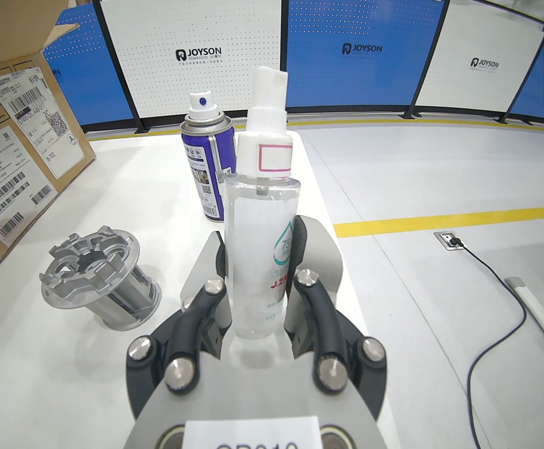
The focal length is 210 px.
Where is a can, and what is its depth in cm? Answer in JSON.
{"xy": [208, 169], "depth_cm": 17.7}
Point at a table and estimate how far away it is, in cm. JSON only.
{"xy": [127, 182], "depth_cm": 26.8}
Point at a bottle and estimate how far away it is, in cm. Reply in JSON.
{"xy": [261, 195], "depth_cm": 8.6}
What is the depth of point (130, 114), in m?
2.11
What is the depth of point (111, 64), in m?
1.76
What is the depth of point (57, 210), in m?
0.23
